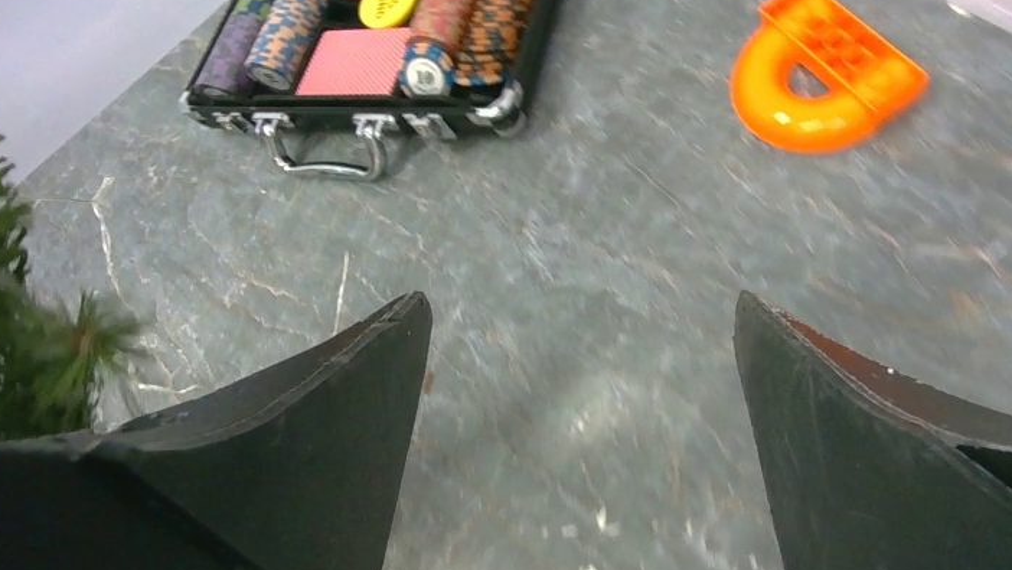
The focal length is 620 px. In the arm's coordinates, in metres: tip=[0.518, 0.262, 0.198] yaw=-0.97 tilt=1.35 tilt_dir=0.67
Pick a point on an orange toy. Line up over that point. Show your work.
Orange toy: pixel (812, 36)
Spot straight below the gripper: (688, 424)
Error right in the image ≈ 0.087 m
Error up in the image ≈ 0.202 m
Image right, in the arm's axes = (cos(yaw), sin(yaw)) = (cos(-0.97), sin(-0.97)) = (0.565, -0.825)
Image up, in the arm's axes = (-sin(yaw), cos(yaw)) = (0.825, 0.565)
Move = error right * image right + error up * image up = 0.087 * (0.565, -0.825) + 0.202 * (0.825, 0.565) = (0.216, 0.042) m
Target = tip + move = (0.518, 0.262) + (0.216, 0.042) = (0.734, 0.304) m
Length of the move = sqrt(0.216^2 + 0.042^2) = 0.220 m
Lined up already (within 0.02 m)? 0.220 >= 0.02, so no
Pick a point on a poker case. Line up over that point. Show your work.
Poker case: pixel (247, 117)
Spot straight below the gripper: (688, 424)
Error right in the image ≈ -0.309 m
Error up in the image ≈ 0.230 m
Image right, in the arm's axes = (cos(yaw), sin(yaw)) = (cos(-0.97), sin(-0.97)) = (0.565, -0.825)
Image up, in the arm's axes = (-sin(yaw), cos(yaw)) = (0.825, 0.565)
Move = error right * image right + error up * image up = -0.309 * (0.565, -0.825) + 0.230 * (0.825, 0.565) = (0.015, 0.385) m
Target = tip + move = (0.518, 0.262) + (0.015, 0.385) = (0.533, 0.647) m
Length of the move = sqrt(0.015^2 + 0.385^2) = 0.385 m
Lined up already (within 0.02 m)? 0.385 >= 0.02, so no
